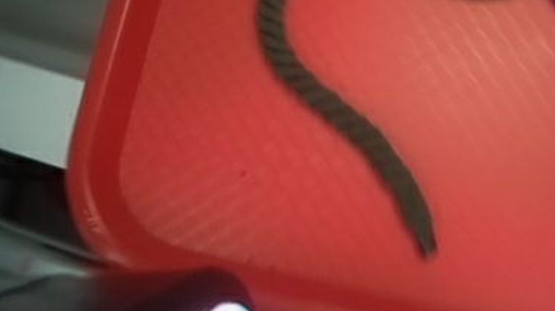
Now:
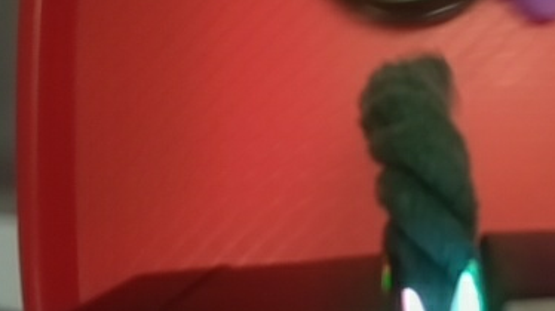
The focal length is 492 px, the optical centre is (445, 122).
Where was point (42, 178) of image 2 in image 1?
[119, 45]
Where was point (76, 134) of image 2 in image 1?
[157, 17]
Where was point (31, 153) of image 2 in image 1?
[116, 21]
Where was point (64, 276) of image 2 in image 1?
[112, 136]
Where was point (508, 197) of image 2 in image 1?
[512, 152]
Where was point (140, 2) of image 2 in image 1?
out of view
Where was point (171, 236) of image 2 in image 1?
[219, 122]
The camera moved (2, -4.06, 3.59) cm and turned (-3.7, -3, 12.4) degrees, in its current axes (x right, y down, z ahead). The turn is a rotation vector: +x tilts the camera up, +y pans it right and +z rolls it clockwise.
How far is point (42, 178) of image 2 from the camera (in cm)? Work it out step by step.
Match in image 1: (119, 45)
Lens distortion: too large to triangulate
Depth ≈ 18.7 cm
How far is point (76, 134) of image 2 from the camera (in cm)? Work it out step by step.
Match in image 1: (157, 17)
Lens distortion: too large to triangulate
Depth ≈ 19.7 cm
